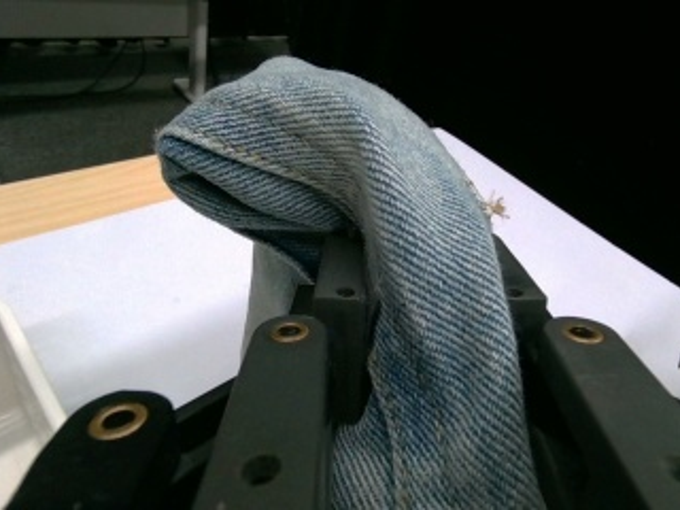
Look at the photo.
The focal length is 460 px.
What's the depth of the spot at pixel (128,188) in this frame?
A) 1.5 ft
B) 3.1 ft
A

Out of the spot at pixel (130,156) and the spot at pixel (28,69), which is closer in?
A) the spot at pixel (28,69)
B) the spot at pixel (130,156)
B

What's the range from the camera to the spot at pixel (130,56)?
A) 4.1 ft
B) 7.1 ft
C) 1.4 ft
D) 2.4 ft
B

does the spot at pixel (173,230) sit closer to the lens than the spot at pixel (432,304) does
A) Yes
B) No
B

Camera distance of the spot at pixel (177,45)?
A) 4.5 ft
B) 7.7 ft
B

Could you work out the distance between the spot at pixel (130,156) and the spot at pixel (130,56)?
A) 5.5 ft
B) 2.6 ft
B

